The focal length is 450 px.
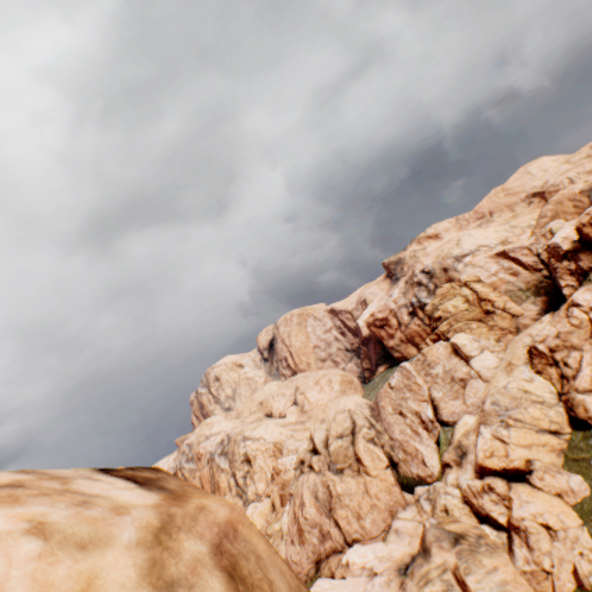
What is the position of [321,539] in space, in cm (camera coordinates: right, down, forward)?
(162, 1858, 3769)

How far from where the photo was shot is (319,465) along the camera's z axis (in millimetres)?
41032

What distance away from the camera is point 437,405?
39.6m

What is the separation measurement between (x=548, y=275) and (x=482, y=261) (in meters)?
6.13

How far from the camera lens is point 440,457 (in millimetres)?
37281

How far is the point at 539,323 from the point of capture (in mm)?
37445

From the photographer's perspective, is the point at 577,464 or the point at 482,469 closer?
the point at 577,464

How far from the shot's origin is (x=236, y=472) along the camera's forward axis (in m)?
82.6

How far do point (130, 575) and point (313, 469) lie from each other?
42.3 m

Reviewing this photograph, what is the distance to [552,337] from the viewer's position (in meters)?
33.6

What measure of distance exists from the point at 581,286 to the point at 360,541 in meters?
24.4

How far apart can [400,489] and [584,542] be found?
13265mm

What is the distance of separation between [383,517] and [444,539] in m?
7.07

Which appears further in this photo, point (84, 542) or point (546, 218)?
point (546, 218)

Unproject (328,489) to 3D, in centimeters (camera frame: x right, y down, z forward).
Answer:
(230, 1544, 3916)

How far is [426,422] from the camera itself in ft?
124

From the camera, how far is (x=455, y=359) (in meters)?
40.2

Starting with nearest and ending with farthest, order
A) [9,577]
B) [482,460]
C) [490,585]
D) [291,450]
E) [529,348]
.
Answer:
[9,577]
[490,585]
[482,460]
[529,348]
[291,450]

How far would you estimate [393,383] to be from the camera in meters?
40.8

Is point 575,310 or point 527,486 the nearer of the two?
point 527,486

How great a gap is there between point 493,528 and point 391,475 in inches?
304

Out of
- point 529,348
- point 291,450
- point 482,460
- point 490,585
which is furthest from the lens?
point 291,450

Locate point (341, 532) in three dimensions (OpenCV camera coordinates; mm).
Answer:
(3112, 17919, 37567)
